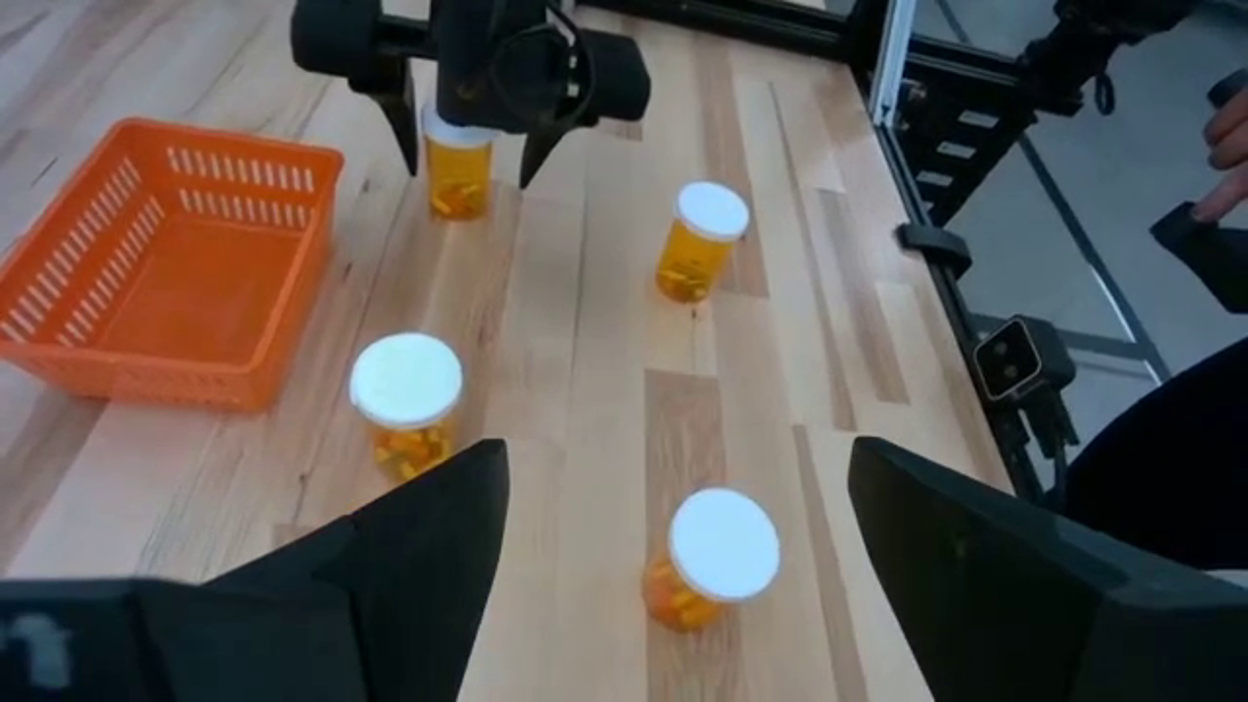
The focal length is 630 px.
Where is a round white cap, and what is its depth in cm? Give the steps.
Pixel: (712, 211)
Opposite edges: (679, 194), (745, 227)
Span in the image = √((745 − 679)² + (227 − 194)²) = 74 px
Real span ≈ 4.4 cm
Depth = focal length × real span ÷ span in the image = 630 × 4.4 ÷ 74 = 37.5 cm
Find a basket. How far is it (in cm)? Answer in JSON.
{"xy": [162, 270], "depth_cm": 34.2}
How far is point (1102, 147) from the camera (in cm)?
259.6
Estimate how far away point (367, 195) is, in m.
0.413
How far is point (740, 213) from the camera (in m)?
0.378
